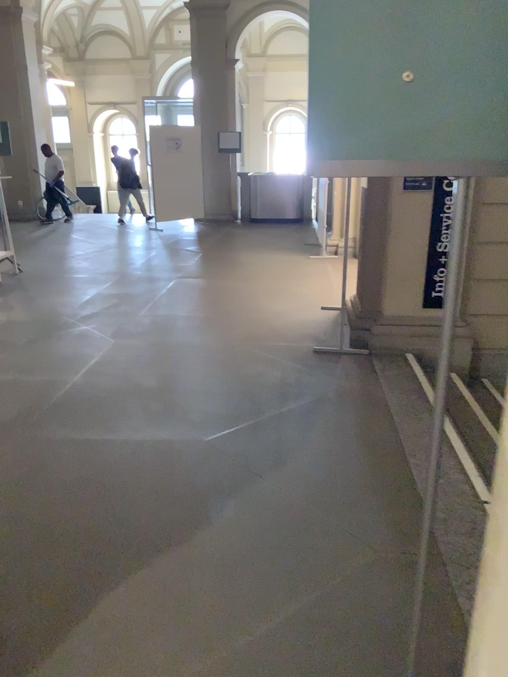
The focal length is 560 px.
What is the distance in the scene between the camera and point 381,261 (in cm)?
420

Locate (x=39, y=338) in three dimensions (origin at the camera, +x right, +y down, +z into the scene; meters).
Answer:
(-1.78, 0.02, 4.67)

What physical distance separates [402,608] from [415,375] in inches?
82.3

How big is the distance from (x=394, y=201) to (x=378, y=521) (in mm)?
2457

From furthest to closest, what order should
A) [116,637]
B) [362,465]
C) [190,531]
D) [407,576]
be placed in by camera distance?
1. [362,465]
2. [190,531]
3. [407,576]
4. [116,637]

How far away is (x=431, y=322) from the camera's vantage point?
13.7 feet

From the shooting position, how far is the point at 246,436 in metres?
3.03

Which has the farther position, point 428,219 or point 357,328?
point 357,328

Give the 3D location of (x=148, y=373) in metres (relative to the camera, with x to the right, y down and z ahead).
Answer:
(-0.74, 0.25, 3.89)

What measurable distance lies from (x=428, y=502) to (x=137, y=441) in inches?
83.1

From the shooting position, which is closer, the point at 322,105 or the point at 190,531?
the point at 322,105

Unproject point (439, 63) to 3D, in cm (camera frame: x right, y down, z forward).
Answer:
(27, -40, 83)

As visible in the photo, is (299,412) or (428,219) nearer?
(299,412)

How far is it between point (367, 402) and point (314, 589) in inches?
63.6

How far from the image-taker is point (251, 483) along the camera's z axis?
2.60 meters

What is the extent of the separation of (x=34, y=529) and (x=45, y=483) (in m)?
0.33

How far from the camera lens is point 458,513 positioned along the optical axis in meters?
2.31

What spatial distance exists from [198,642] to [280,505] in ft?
2.56

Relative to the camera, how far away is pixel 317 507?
7.94 ft

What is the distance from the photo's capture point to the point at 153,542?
2213 millimetres

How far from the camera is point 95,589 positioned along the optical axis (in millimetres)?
1975

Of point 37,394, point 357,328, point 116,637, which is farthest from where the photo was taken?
point 357,328

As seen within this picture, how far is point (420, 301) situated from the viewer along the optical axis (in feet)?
13.6
